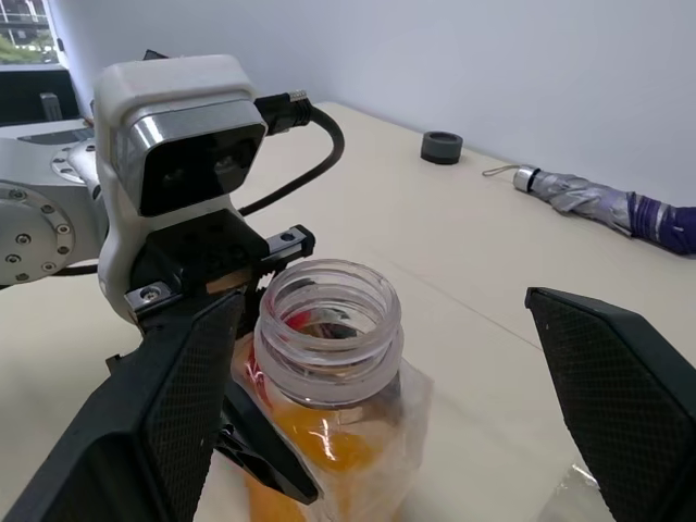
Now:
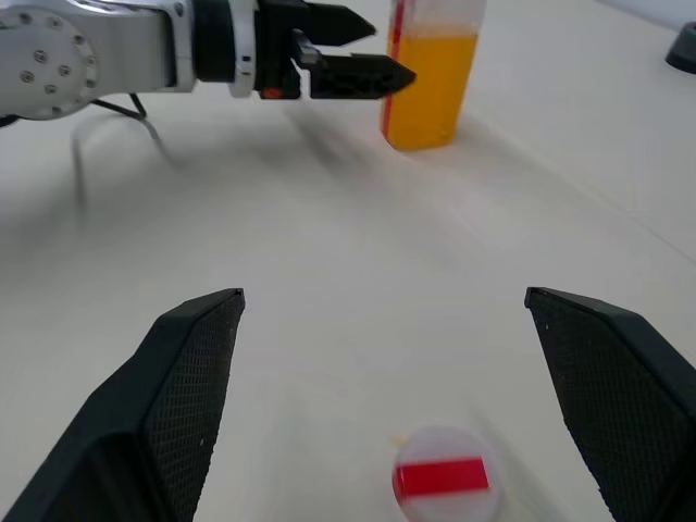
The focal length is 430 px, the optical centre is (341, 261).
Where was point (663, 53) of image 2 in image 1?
[418, 152]
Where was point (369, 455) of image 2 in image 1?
hidden
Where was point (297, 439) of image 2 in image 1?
hidden
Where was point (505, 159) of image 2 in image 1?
hidden
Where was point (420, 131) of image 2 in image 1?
hidden
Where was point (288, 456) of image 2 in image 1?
hidden
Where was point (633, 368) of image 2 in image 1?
on the gripper
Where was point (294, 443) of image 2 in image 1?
hidden
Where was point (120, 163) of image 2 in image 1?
out of view
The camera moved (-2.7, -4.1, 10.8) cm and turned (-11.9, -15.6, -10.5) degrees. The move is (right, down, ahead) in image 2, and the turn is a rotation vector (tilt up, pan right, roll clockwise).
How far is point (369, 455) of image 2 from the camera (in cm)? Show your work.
Same point in image 1: hidden, so can't triangulate
Depth ≈ 17.9 cm
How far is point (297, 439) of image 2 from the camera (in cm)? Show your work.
Same point in image 1: hidden, so can't triangulate
Depth ≈ 18.1 cm
